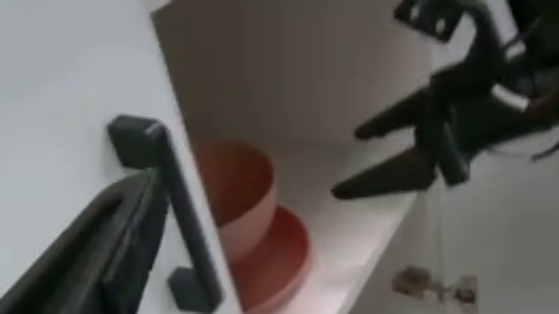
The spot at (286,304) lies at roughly 56.7 cm from the camera.
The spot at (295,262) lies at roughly 59.2 cm from the camera.
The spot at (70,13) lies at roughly 25.0 cm from the camera.
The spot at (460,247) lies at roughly 76.8 cm from the camera.
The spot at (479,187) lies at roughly 72.6 cm from the camera.
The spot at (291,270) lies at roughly 58.2 cm from the camera.
